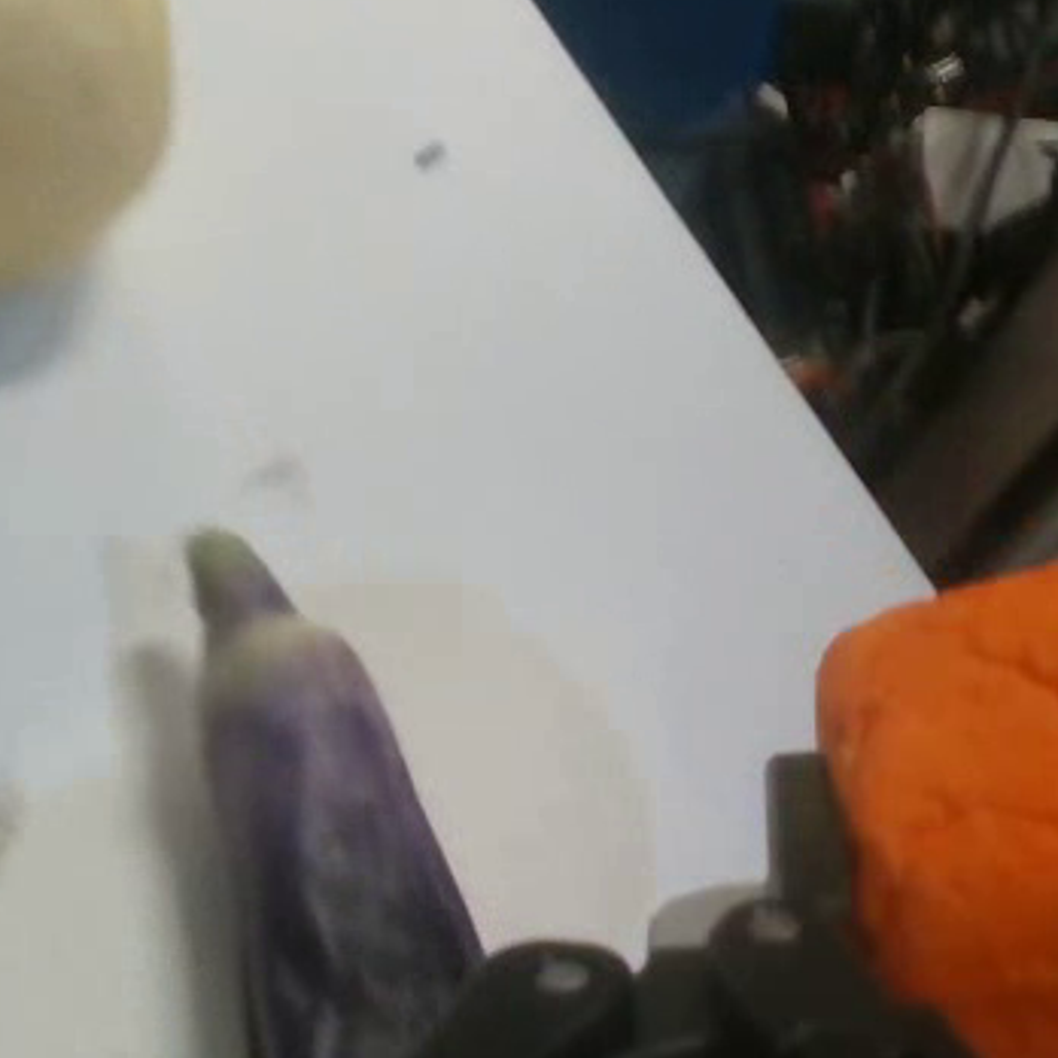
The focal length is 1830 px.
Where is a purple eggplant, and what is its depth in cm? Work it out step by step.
Pixel: (357, 928)
Opposite edges: (233, 873), (438, 850)
Size in pixels = sqrt((438 - 233)^2 + (873 - 850)^2) = 206 px
True size: about 2.8 cm
Depth = focal length * true size / size in pixels = 1830 * 2.8 / 206 = 24.9 cm
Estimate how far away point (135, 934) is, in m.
0.27
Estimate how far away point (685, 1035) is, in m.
0.14
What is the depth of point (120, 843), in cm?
27.8
